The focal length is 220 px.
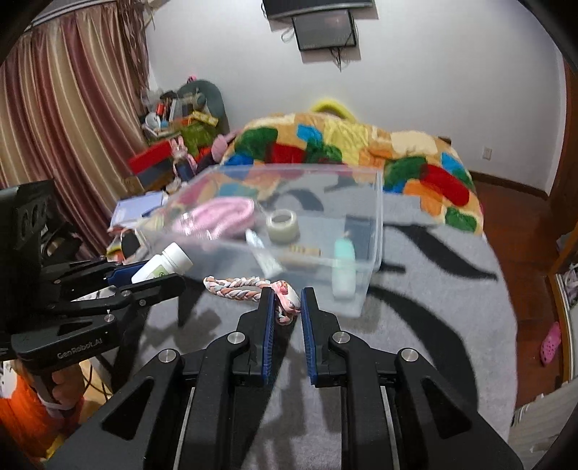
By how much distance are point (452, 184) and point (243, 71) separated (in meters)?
1.69

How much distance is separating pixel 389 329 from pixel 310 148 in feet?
2.24

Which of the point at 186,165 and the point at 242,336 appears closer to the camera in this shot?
the point at 242,336

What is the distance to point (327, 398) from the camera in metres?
0.13

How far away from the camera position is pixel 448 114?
109.4cm

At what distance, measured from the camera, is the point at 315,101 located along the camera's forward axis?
1.43m

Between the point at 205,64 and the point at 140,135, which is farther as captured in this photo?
the point at 140,135

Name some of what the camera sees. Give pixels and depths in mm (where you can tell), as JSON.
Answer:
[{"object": "pink cable", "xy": [220, 215]}, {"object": "bin", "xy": [379, 202], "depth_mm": 193}, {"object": "bottle", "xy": [163, 262], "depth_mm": 158}, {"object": "tape roll", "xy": [284, 226], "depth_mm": 262}, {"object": "tube", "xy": [266, 255], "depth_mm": 169}]

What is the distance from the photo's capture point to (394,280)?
0.21 m

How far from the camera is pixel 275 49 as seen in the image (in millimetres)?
1193

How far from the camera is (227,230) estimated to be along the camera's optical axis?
257mm

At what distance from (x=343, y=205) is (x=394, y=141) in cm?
56.9

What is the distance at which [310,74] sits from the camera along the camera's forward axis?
4.194ft

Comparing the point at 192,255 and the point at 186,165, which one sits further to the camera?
the point at 186,165

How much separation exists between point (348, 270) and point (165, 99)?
220.8 centimetres

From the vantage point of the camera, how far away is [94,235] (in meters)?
1.32

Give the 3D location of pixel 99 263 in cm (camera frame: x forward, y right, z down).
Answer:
(14.4, -15.9, 2.0)

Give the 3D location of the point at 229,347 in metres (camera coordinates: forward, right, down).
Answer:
(0.072, -0.020, 0.038)
